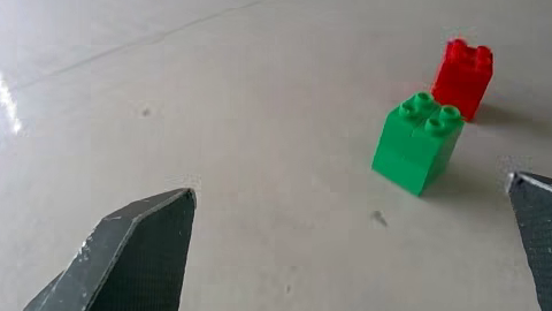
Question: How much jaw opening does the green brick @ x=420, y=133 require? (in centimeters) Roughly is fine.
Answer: 4 centimeters

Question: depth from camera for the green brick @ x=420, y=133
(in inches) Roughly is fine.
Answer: 9 inches

